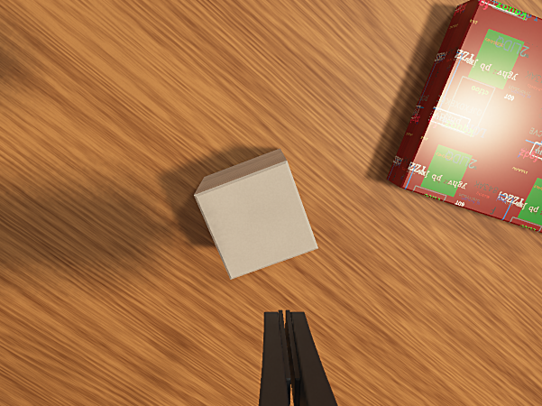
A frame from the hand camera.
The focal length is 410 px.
Q1. How far left/right must the TCP travel to sit in line with the box at pixel (483, 118)? A rough figure will do. Reply in plain English.
A1. The left/right gap between the gripper fingers and the box at pixel (483, 118) measures 101 mm to the right.

Q2. does the gripper need to shift left to line up with pixel (22, 309)
A2. yep

Q3. Closer to the jaws, pixel (32, 182) or is it the block at pixel (255, 214)? Reply in plain English.
A3. Of pixel (32, 182) and the block at pixel (255, 214), the one the claw is nearest to is the block at pixel (255, 214).

